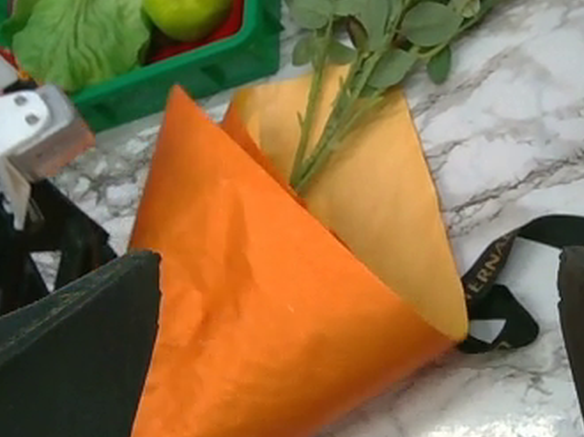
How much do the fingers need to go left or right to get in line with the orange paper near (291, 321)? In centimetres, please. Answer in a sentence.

To be in line with the orange paper, the fingertips should slide 4.4 cm to the left.

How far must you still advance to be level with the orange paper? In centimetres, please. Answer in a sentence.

Depth-wise, along the approach, the orange paper lies in front of the fingers by 10.5 cm.

